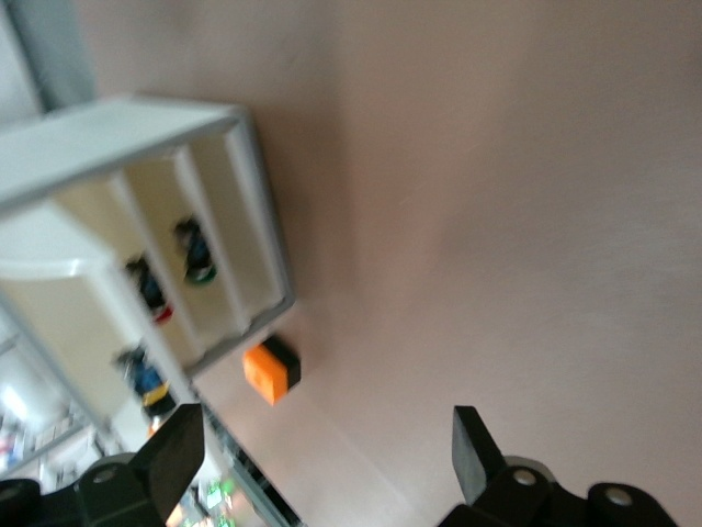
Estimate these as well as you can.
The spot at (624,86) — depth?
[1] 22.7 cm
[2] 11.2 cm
1
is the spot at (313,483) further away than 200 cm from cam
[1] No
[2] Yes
1
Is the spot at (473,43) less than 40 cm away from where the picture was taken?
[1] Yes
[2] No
1
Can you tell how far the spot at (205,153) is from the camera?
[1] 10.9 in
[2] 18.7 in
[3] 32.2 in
2
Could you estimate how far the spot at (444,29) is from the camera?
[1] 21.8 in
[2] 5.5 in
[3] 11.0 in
3
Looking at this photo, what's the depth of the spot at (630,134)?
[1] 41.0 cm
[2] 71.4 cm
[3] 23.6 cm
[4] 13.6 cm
3
